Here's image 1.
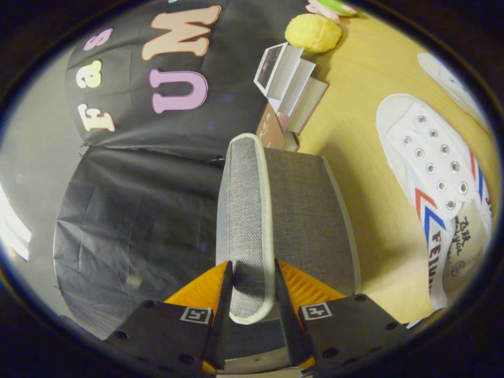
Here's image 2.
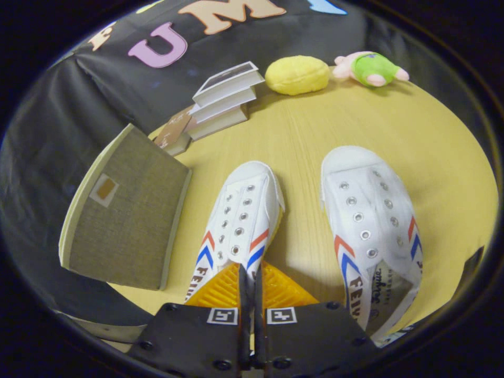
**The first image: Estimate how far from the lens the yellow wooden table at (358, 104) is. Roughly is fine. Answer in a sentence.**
The yellow wooden table at (358, 104) is at a depth of 22 cm.

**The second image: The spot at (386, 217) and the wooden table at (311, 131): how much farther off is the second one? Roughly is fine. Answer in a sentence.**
With the spot at (386, 217) set to zero depth, the wooden table at (311, 131) sits at 16 cm.

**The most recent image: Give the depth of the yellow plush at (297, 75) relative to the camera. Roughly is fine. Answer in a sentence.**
As far as I can tell, the yellow plush at (297, 75) is 29 cm from the camera.

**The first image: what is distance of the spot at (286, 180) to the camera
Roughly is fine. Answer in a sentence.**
The distance from the camera to the spot at (286, 180) is 22 cm.

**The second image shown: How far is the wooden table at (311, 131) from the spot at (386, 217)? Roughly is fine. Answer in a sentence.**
The wooden table at (311, 131) and the spot at (386, 217) sit about 21 cm from each other.

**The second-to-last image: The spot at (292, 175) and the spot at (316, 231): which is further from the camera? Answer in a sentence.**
For the spot at (292, 175) versus the spot at (316, 231), the deeper object is the spot at (292, 175).

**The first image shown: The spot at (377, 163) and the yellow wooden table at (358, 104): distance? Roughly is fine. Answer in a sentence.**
As the crow flies, the spot at (377, 163) to the yellow wooden table at (358, 104) is 13 cm.

